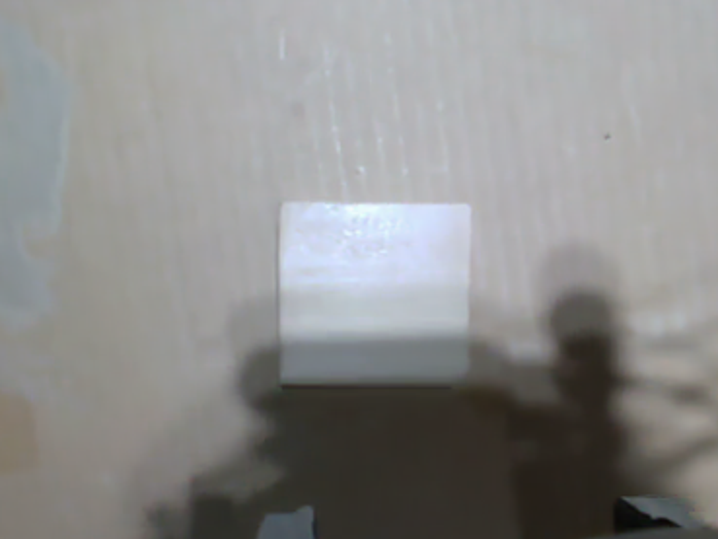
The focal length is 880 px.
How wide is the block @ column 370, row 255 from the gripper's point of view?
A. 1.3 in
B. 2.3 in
B.

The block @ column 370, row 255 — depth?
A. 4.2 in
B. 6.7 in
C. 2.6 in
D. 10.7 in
D.

